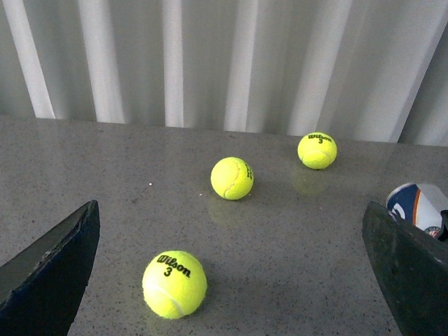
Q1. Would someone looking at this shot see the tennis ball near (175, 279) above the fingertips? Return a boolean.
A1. False.

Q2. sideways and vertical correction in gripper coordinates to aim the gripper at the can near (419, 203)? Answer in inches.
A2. Right by 9.6 in, down by 6.6 in.

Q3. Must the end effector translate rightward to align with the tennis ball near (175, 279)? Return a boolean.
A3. False

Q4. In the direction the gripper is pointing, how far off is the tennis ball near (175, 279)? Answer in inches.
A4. 5.3 in.

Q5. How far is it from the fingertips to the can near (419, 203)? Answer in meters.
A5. 0.361 m.

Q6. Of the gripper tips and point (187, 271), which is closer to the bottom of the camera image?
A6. Point (187, 271).

